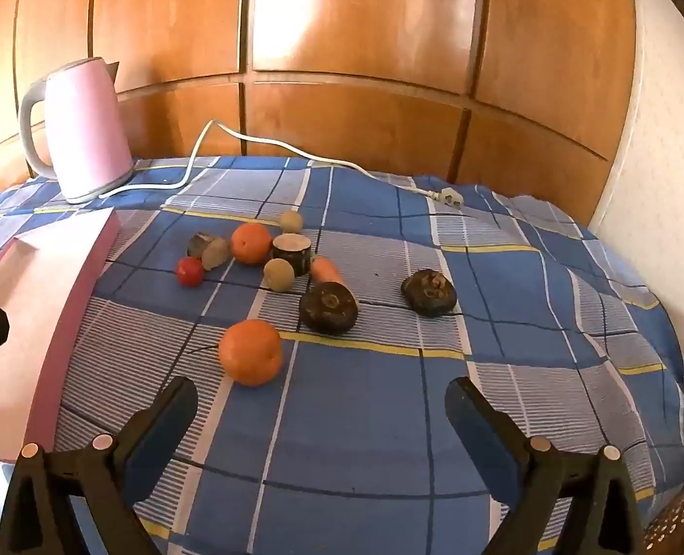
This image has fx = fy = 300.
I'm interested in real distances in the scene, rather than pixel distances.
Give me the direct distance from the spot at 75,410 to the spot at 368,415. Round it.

About 20 cm.

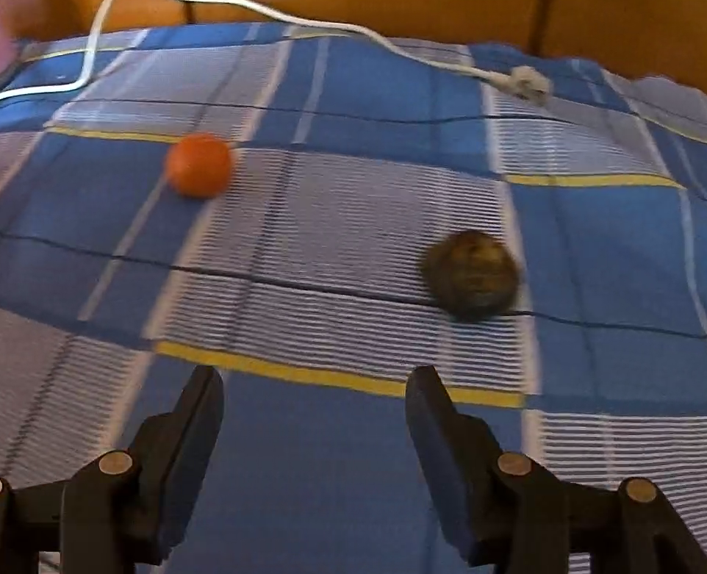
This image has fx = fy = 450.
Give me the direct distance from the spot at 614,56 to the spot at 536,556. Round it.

About 53 cm.

